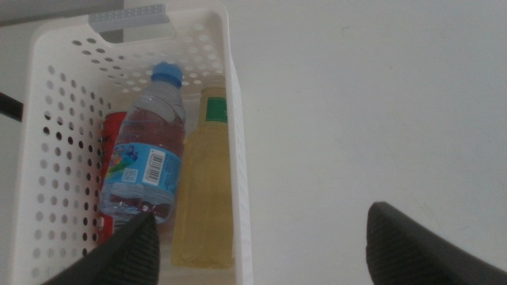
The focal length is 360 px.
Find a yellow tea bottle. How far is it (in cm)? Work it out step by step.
Position in the image: (203, 226)
Edge pixels: (202, 90), (202, 267)
Apparent size = 267 - 90 = 177 px
Physical size ≈ 18.2 cm
Distance = focal length × physical size / apparent size = 360 × 18.2 / 177 = 37.0 cm
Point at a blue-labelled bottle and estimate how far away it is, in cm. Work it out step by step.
Position in the image: (141, 179)
Edge pixels: (116, 141), (182, 151)
Apparent size = √((182 - 116)² + (151 - 141)²) = 67 px
Physical size ≈ 5.9 cm
Distance = focal length × physical size / apparent size = 360 × 5.9 / 67 = 31.7 cm
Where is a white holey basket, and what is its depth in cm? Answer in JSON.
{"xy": [89, 72], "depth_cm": 37.5}
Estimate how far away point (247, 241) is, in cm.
32.8
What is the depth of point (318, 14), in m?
0.454
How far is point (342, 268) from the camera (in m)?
0.366
